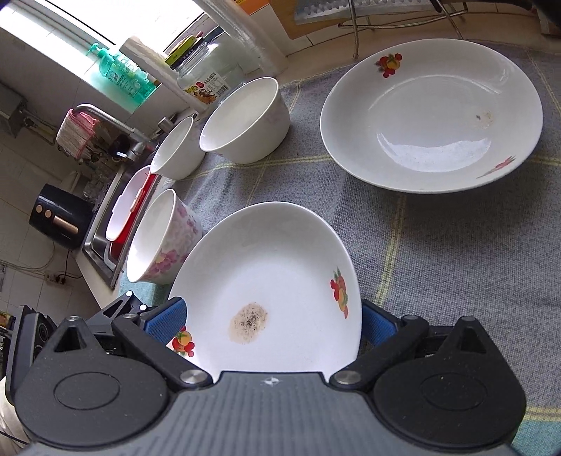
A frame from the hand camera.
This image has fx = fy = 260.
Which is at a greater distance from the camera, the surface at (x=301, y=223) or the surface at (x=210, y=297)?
the surface at (x=210, y=297)
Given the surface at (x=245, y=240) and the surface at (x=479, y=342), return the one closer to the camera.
the surface at (x=479, y=342)
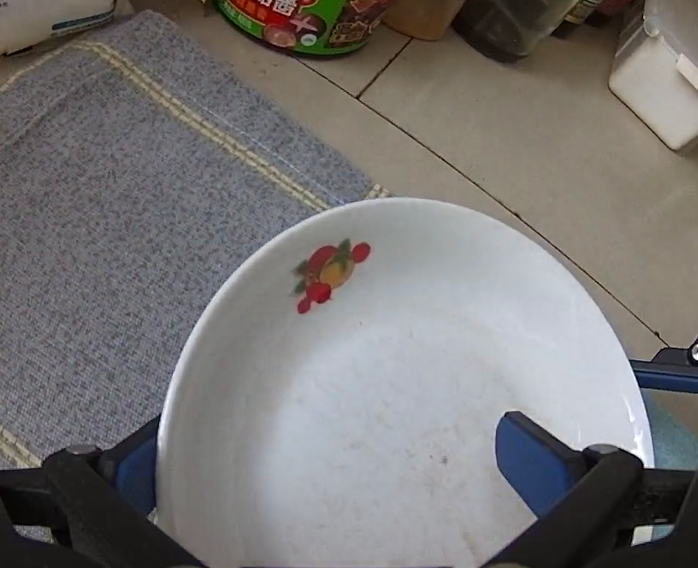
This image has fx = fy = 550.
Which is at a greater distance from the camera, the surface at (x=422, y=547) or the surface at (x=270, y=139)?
the surface at (x=270, y=139)
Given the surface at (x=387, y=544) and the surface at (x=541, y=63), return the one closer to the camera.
the surface at (x=387, y=544)
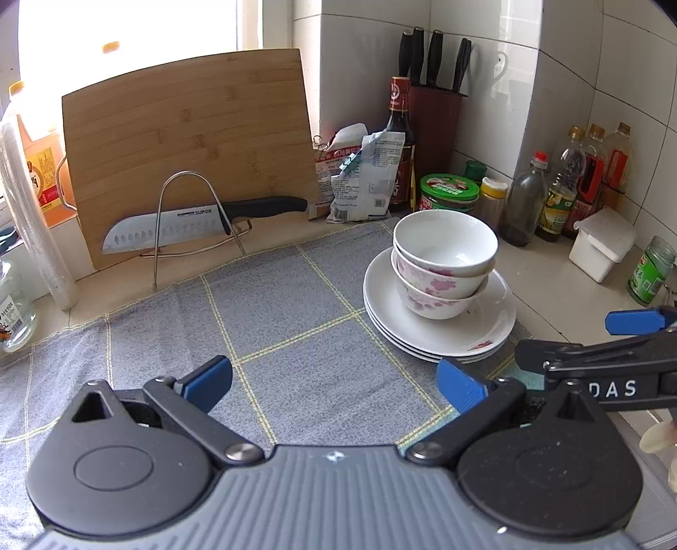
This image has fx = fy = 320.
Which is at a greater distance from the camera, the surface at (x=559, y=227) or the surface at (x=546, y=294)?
the surface at (x=559, y=227)
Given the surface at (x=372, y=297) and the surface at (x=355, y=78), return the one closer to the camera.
the surface at (x=372, y=297)
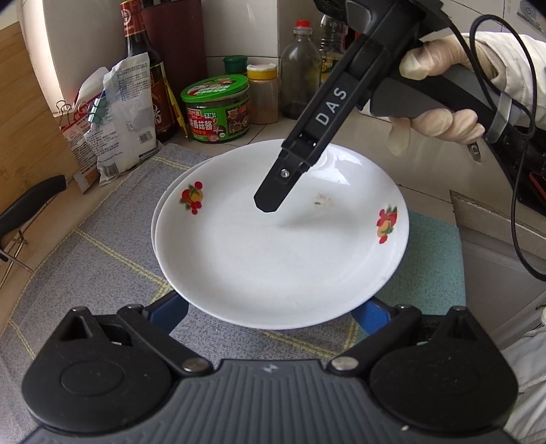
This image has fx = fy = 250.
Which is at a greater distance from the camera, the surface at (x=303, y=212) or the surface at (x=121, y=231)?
the surface at (x=121, y=231)
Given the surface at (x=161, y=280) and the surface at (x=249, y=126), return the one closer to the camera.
the surface at (x=161, y=280)
